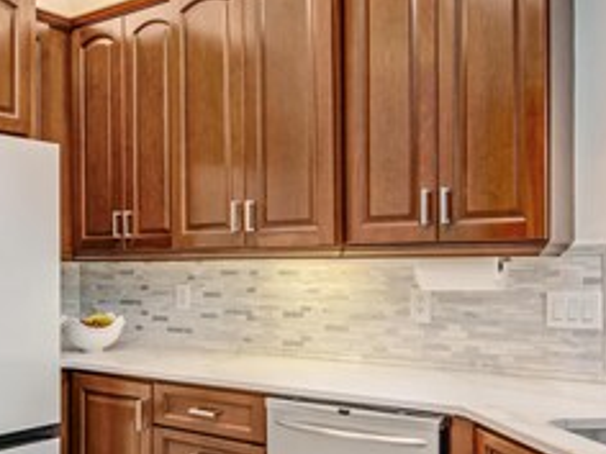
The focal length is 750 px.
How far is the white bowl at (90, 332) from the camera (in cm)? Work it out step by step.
Opposite edges: (63, 336), (124, 329)
Physical span ≈ 28.1 cm
Span in pixels = √((124 - 63)² + (336 - 329)²) = 61 px
Depth = focal length · physical span / span in pixels = 750 · 28.1 / 61 = 345.5 cm
